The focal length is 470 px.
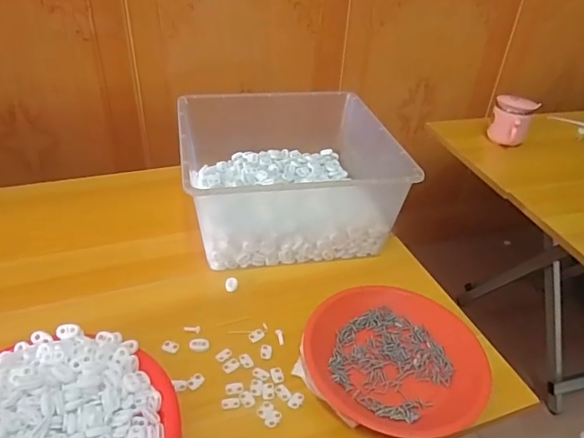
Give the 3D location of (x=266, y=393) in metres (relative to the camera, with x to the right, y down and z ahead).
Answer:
(-0.026, 0.180, 0.480)

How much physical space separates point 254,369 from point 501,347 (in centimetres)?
95.1

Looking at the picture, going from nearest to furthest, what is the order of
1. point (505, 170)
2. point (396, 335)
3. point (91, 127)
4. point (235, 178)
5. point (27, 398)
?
point (27, 398), point (396, 335), point (235, 178), point (91, 127), point (505, 170)

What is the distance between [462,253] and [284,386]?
3.377ft

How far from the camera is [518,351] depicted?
1.204 metres

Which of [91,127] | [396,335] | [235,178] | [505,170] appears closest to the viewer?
[396,335]

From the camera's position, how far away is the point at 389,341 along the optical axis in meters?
0.540

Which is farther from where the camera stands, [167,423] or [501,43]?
[501,43]

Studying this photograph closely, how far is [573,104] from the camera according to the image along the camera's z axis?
48.86 inches

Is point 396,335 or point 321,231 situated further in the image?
point 321,231

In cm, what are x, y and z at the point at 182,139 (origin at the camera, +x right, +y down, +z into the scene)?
(-14.5, -10.6, 61.8)

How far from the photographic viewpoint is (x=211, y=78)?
0.948 metres

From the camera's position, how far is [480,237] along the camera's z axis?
1.326 metres

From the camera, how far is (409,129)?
3.847ft

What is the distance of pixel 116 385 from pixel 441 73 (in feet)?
3.186

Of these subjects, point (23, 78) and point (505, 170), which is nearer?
point (23, 78)

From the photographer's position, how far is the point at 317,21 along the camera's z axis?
3.063 ft

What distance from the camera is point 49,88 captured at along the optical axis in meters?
0.842

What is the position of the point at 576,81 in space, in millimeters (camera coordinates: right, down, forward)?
(746, -360, 1218)

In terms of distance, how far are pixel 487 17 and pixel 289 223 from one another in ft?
2.455

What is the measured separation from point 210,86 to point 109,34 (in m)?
0.208

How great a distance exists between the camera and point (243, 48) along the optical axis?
0.933 meters

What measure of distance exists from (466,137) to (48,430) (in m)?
0.886
